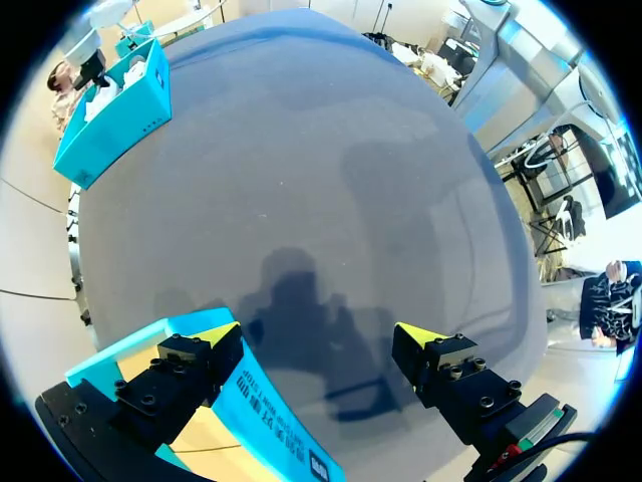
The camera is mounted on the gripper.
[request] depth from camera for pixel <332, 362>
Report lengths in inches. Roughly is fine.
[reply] 10
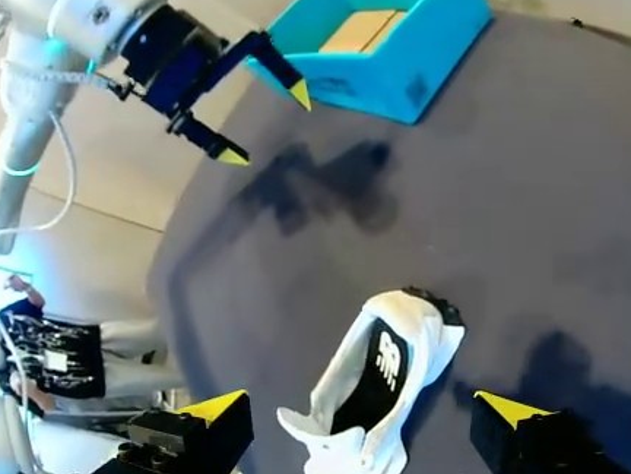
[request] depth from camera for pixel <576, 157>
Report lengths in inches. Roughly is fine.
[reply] 10
